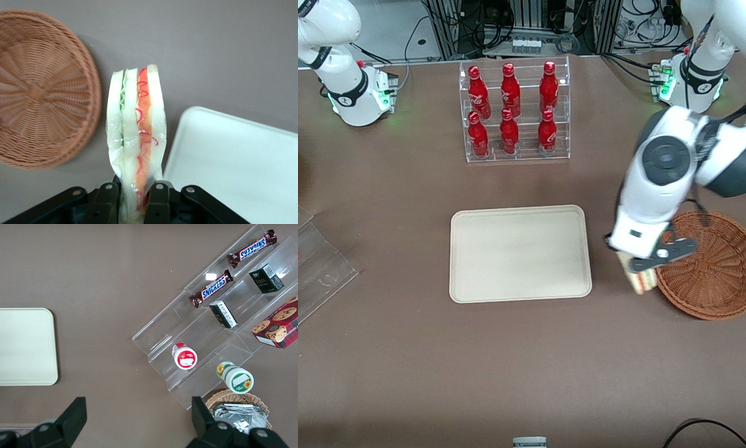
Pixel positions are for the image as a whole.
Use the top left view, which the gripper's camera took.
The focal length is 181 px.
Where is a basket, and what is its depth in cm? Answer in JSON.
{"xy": [42, 93], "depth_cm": 36.8}
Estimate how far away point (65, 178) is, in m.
0.41
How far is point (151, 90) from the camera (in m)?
0.15
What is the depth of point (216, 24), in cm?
34.5
